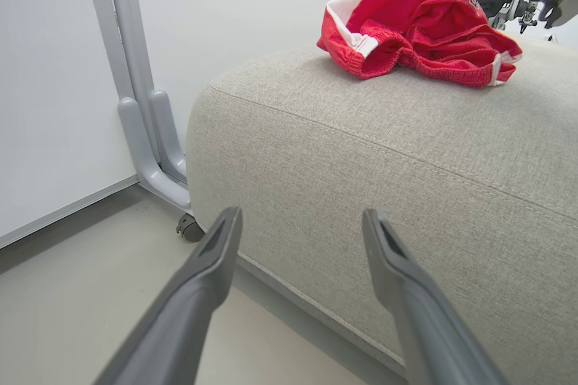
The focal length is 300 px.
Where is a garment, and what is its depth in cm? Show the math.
Location: (417, 29)
Opposite edges: (322, 27), (513, 41)
Apparent span = √((513 − 322)² + (41 − 27)²) = 192 px
Actual span ≈ 20.8 cm
Depth = focal length × actual span ÷ apparent span = 300 × 20.8 ÷ 192 = 32.5 cm
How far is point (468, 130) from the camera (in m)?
0.261
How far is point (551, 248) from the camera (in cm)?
21.0
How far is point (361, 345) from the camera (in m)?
0.377
